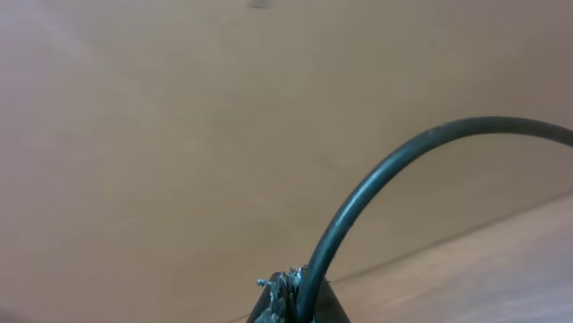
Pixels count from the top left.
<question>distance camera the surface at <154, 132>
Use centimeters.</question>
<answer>46.7 cm</answer>
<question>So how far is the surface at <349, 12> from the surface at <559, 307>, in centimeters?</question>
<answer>48.6 cm</answer>
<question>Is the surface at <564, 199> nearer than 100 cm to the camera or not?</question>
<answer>Yes</answer>
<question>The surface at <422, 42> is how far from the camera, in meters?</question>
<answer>0.384 m</answer>
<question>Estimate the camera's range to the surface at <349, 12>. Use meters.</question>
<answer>0.364 m</answer>
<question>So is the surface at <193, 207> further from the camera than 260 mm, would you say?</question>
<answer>Yes</answer>
